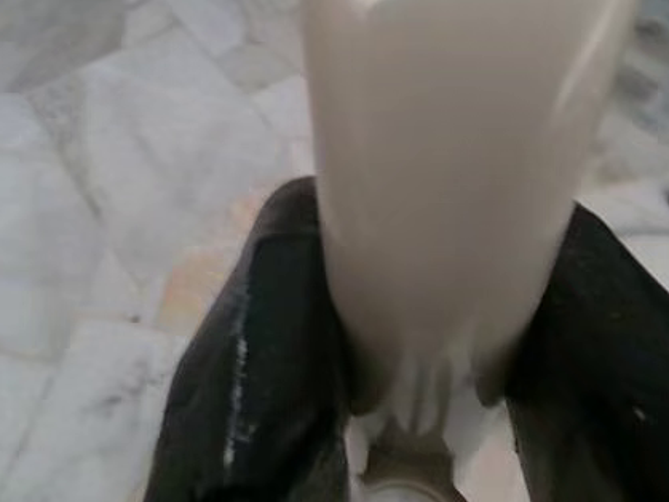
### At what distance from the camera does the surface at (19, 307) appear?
About 33.8 in.

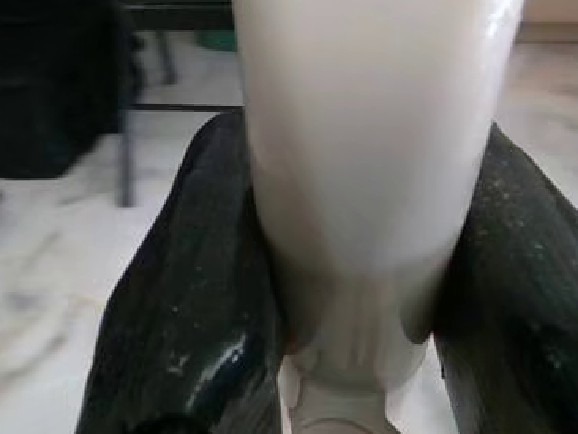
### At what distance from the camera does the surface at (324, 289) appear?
About 2.6 in.

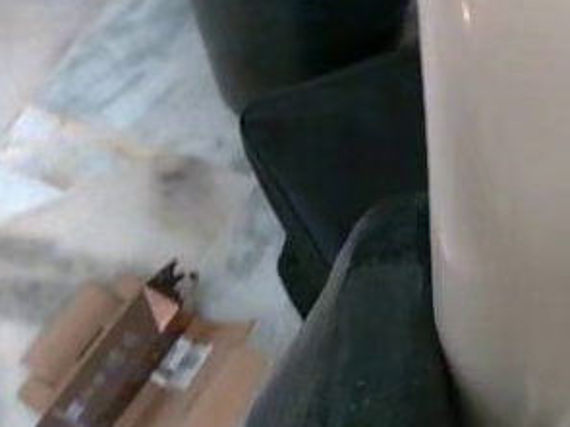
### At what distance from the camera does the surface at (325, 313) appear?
About 2.7 in.

